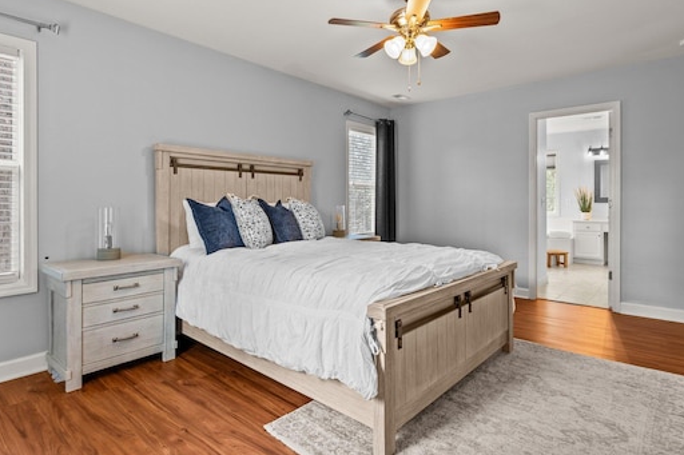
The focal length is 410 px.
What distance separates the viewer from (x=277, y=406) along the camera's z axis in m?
2.36

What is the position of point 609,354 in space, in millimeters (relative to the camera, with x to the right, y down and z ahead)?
(2041, 959, 3189)

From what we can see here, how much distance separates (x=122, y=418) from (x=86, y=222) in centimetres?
147

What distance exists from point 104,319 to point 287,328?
4.20 feet

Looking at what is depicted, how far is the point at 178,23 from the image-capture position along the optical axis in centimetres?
316

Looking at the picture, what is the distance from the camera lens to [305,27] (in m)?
3.21

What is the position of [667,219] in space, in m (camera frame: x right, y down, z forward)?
(3.23, -0.09, 4.09)

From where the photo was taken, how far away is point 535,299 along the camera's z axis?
192 inches

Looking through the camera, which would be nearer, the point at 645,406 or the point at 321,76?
the point at 645,406

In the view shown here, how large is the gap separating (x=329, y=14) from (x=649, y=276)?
405cm

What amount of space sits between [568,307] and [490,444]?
3.11 meters

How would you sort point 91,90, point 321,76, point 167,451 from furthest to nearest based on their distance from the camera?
point 321,76, point 91,90, point 167,451

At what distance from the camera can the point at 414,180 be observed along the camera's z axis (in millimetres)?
5931

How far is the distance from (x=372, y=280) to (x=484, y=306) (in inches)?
42.0

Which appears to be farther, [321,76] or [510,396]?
[321,76]

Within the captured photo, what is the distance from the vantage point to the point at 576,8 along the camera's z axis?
289 cm

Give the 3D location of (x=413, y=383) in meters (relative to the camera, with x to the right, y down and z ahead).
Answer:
(0.35, 0.76, 2.04)

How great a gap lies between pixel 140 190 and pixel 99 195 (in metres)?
0.32

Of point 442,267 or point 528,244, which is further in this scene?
point 528,244

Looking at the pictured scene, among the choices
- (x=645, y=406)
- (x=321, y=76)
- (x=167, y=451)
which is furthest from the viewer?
(x=321, y=76)

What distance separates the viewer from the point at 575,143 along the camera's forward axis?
303 inches

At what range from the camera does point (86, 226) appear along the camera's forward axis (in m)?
2.96

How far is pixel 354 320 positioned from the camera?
6.29 ft
